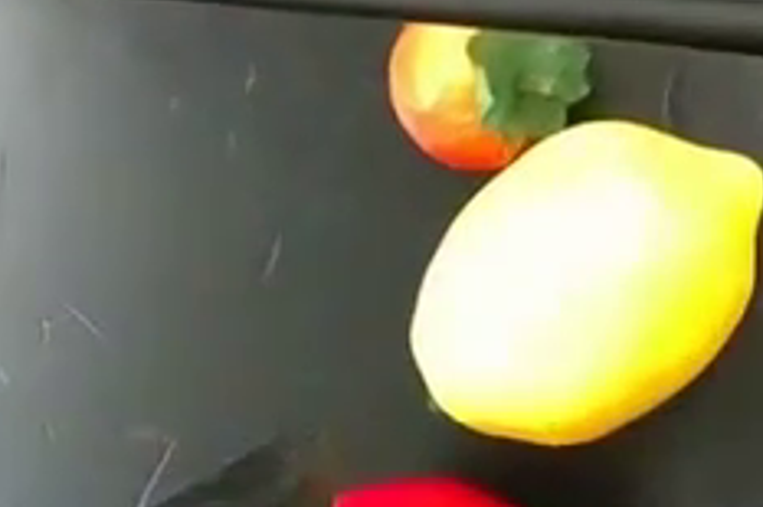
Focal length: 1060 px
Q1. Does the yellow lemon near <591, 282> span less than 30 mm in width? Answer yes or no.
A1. No

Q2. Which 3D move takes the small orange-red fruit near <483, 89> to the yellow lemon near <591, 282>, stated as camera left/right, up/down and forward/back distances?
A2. Right 18 mm; down 35 mm; back 18 mm

